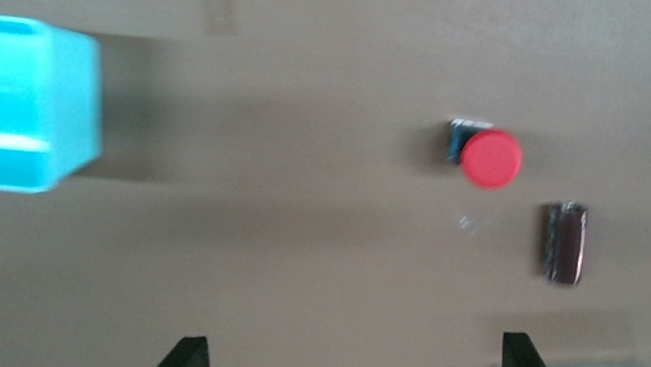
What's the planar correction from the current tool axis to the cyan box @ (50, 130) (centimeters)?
left by 20.6, then up by 6.7

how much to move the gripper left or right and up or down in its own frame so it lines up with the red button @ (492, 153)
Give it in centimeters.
right by 7.5, then up by 5.2

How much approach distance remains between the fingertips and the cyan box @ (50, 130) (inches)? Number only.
6.1

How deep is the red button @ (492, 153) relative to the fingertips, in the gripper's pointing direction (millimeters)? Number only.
157

